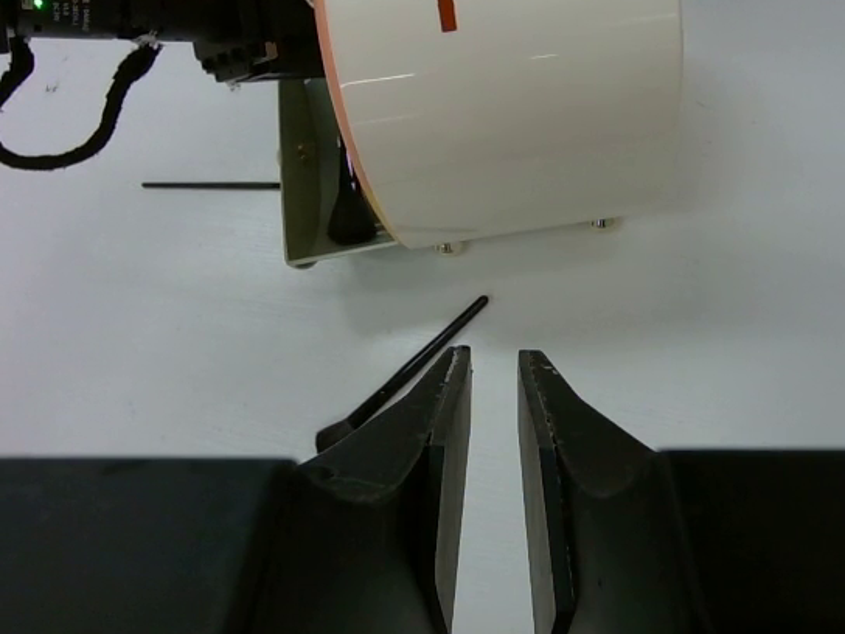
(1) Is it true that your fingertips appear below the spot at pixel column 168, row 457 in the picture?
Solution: No.
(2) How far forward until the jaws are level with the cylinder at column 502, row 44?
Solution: 18.6 cm.
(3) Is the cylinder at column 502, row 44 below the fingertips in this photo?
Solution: No.
